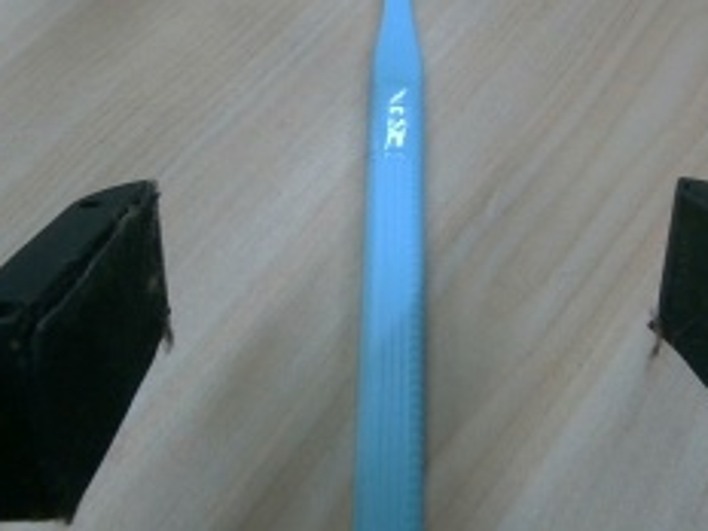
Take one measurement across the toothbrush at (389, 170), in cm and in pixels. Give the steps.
Real size ~ 1.2 cm
Opposite edges: (366, 170), (421, 172)
Size in pixels = sqrt((421 - 366)**2 + (172 - 170)**2) = 55 px
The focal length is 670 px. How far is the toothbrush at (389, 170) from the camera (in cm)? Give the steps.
Distance = focal length * real size / size in pixels = 670 * 1.2 / 55 = 14.6 cm
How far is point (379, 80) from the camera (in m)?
0.151
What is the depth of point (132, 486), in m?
0.119
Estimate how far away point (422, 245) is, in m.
0.137
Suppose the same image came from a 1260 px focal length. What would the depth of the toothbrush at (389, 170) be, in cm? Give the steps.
Distance = focal length * real size / size in pixels = 1260 * 1.2 / 55 = 27.5 cm
